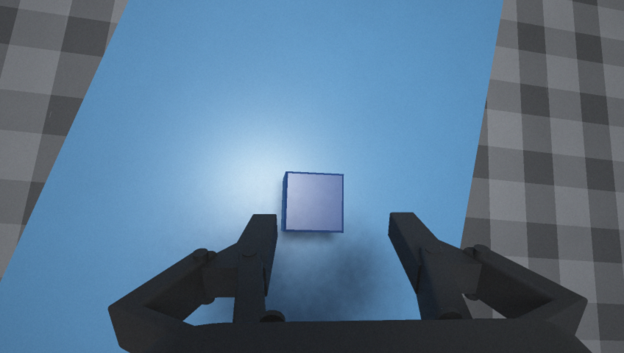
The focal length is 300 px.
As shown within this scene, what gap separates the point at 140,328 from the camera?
0.231ft

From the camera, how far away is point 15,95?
183 mm

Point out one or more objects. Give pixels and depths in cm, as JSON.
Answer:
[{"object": "cube", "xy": [313, 202], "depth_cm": 16.5}]

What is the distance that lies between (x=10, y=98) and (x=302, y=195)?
0.613 feet

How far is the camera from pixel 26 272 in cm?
16.9

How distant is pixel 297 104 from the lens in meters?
0.207

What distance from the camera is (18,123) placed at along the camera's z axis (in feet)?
0.594

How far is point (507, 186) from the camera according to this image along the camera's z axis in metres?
0.223

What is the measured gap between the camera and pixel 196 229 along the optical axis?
185mm

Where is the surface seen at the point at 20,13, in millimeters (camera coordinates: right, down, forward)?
(-184, -103, 191)

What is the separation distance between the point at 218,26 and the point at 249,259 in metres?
0.180

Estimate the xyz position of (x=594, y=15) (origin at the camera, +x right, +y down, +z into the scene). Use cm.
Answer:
(24.3, -13.9, 26.1)

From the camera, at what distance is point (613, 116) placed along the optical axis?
9.72 inches

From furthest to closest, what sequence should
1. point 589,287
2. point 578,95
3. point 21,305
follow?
point 578,95 > point 589,287 > point 21,305

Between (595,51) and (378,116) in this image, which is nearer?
(378,116)

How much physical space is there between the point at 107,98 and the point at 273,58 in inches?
4.26

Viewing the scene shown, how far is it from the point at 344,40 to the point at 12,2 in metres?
0.215

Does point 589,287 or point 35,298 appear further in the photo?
point 589,287
